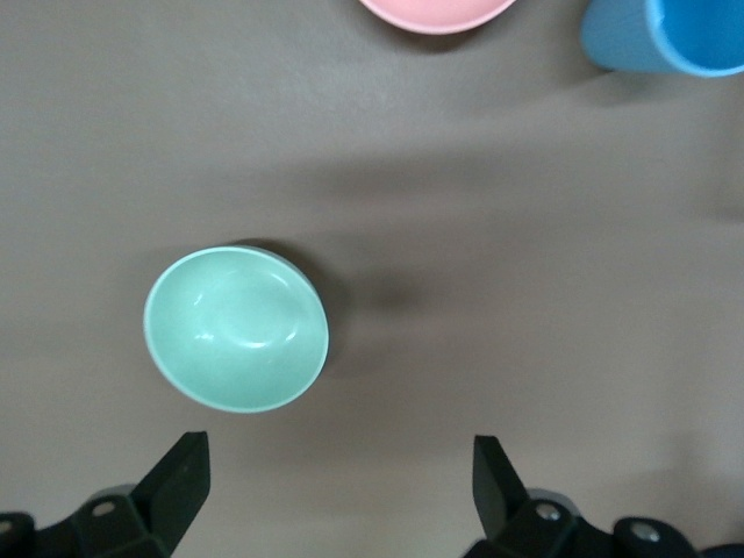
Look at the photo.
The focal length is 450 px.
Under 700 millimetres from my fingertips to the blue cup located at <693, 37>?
yes
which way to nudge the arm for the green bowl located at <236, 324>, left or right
left
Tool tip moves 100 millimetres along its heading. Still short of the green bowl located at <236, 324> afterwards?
yes
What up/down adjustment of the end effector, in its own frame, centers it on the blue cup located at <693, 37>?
up: 198 millimetres
